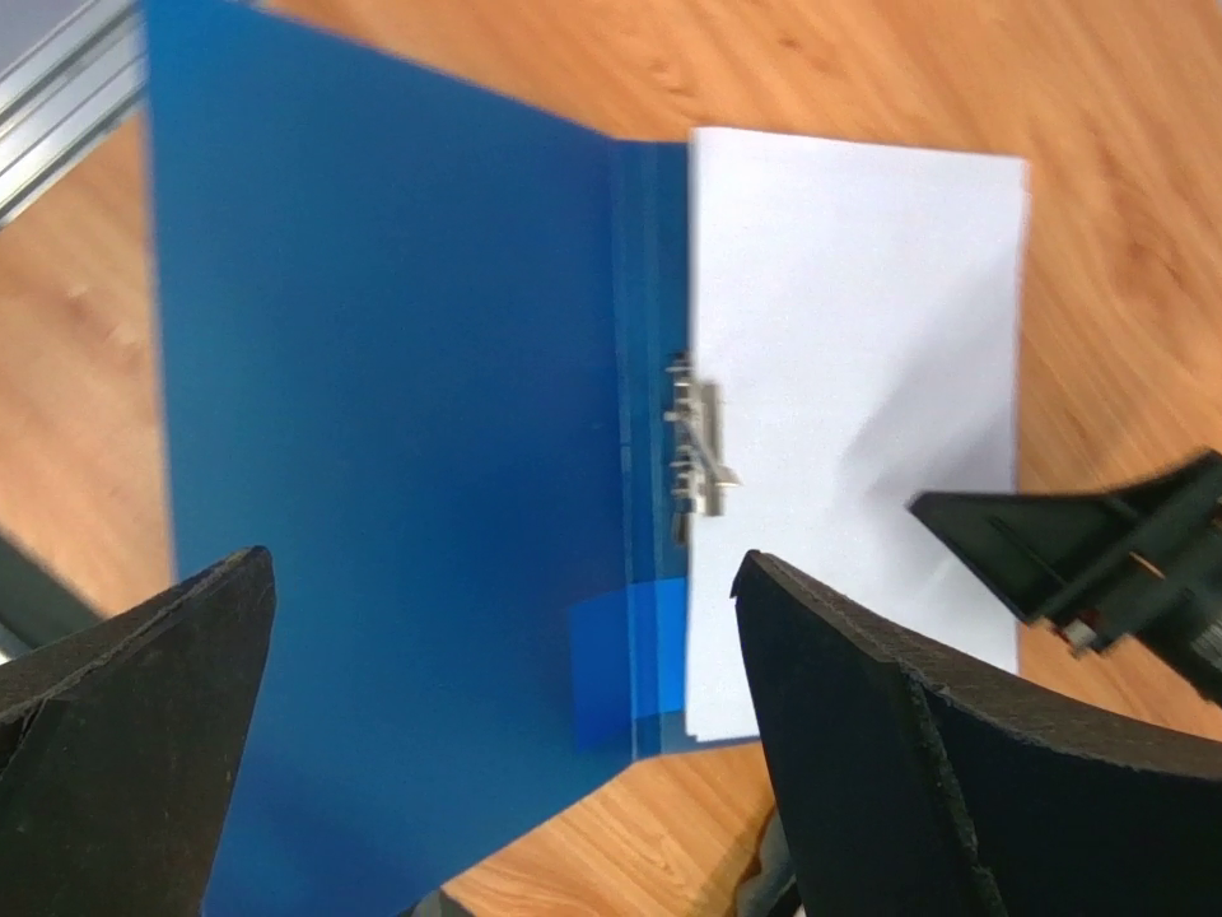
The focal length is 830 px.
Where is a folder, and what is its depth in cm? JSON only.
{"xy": [443, 405], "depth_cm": 38.8}
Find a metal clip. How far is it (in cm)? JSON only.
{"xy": [704, 475], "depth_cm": 43.0}
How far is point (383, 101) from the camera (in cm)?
37.3
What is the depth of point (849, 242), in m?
0.446
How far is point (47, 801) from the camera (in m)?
0.076
